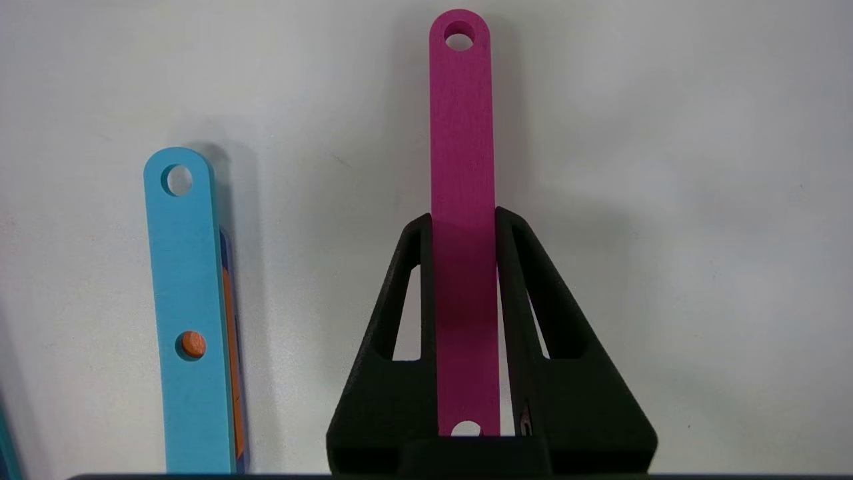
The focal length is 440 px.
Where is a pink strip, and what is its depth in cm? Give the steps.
Position in the image: (461, 133)
Endpoints: (432, 223), (494, 221)
Apparent size = √((494 - 432)² + (223 - 221)²) = 62 px
Actual size ≈ 1.8 cm
Distance from the camera = focal length · actual size / apparent size = 440 · 1.8 / 62 = 12.8 cm
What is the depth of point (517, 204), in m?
0.14
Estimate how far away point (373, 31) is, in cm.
13.8
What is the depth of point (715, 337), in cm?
13.9
